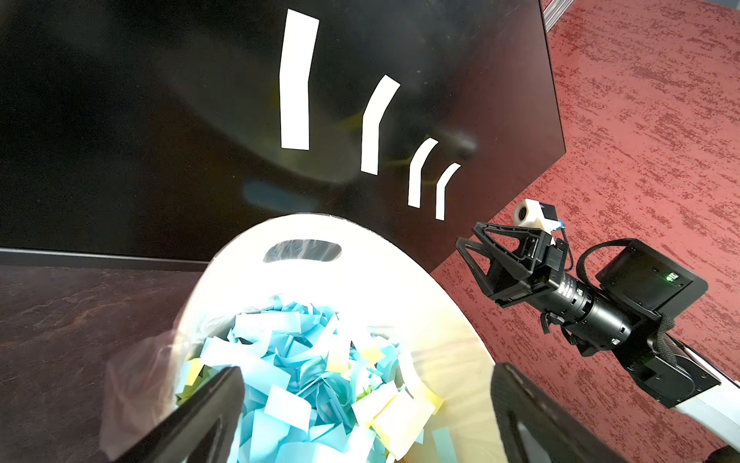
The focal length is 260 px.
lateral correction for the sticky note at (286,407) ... left
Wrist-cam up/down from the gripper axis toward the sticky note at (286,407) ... down
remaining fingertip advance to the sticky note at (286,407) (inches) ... 1.9
